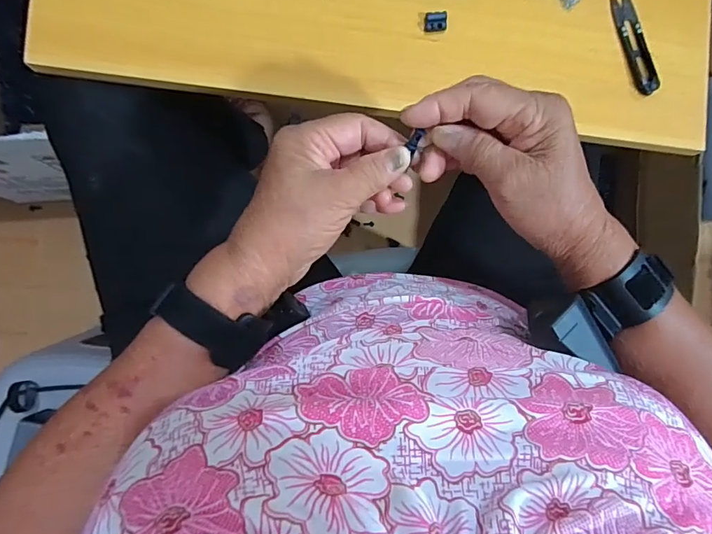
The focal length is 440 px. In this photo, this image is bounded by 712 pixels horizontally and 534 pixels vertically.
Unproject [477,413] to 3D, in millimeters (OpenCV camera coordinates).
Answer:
(55, 66, 188)

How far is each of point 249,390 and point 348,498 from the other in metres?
0.075

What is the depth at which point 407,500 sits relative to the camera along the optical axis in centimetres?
16.7

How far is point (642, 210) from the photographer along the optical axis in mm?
788

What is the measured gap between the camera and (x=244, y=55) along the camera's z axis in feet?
1.269

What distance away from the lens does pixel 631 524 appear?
0.155 metres

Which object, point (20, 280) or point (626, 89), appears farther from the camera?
point (20, 280)

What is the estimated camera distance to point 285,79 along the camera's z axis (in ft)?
1.270

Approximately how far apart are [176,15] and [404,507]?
1.321 ft

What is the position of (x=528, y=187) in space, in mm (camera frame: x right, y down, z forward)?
(100, -44, 245)

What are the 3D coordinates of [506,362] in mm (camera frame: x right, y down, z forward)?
(85, 55, 237)

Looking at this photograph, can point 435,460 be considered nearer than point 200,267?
Yes

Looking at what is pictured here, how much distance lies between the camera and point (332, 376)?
21.6 cm

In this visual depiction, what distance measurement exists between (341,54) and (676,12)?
1.031ft

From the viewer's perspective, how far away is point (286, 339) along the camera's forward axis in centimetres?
29.1

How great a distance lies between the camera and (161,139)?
0.419 m

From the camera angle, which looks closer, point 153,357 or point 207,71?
point 153,357

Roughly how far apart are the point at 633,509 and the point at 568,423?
40mm

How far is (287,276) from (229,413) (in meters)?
0.098

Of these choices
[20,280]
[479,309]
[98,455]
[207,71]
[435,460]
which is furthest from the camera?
[20,280]

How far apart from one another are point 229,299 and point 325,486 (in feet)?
0.408

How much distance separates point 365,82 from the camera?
39.1 cm

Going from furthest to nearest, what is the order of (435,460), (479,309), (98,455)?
(479,309) → (98,455) → (435,460)
